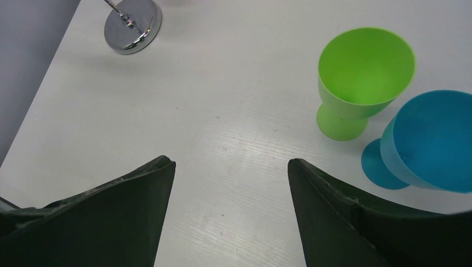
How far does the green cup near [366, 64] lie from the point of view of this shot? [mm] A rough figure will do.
around 262mm

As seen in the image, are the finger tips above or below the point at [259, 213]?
above

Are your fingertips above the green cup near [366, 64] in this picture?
no

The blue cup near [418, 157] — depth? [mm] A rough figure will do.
around 280mm

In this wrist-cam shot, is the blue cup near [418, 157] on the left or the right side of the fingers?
right

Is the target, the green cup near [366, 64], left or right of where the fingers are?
right

